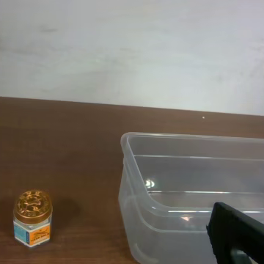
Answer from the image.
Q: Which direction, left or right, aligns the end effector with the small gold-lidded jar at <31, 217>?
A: left
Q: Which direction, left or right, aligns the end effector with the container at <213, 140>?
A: right
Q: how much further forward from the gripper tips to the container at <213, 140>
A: approximately 220 millimetres
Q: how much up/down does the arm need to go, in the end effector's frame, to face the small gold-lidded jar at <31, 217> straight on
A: 109 millimetres down
